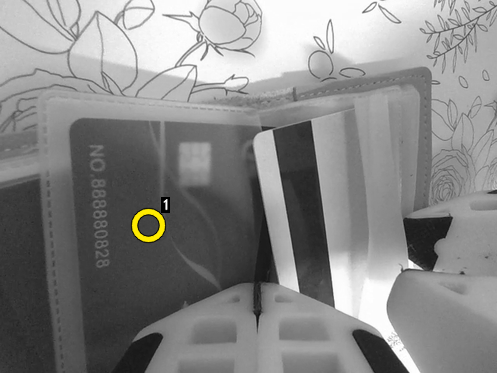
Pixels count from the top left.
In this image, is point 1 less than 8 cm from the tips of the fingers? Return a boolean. True
